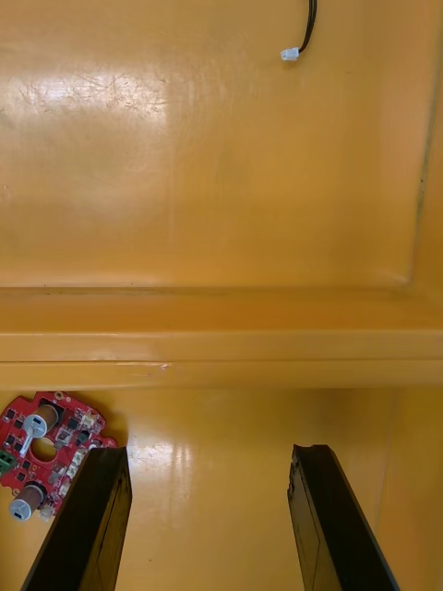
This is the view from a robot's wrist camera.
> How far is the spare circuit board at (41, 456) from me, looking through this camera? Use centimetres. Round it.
~25 cm
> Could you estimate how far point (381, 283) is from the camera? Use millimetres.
~232 mm
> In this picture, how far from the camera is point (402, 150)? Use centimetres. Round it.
~21 cm
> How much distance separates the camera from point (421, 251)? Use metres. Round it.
~0.22 m
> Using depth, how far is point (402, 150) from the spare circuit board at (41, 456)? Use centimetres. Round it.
~31 cm
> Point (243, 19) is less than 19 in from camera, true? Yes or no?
yes
